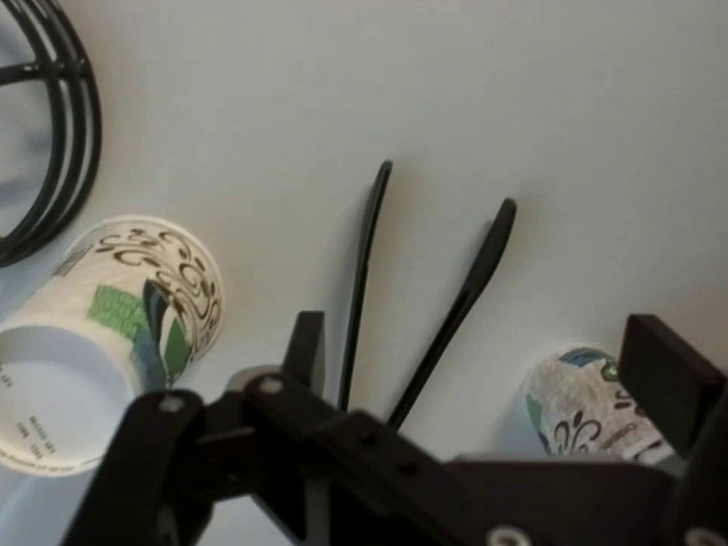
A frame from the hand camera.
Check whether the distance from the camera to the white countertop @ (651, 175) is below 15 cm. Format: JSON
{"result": false}

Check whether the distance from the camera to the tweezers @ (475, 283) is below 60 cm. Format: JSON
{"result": true}

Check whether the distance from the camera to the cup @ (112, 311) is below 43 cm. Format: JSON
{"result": true}

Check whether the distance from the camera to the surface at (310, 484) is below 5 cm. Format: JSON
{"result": false}

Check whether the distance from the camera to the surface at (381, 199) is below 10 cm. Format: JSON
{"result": false}

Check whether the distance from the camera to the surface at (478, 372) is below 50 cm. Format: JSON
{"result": true}

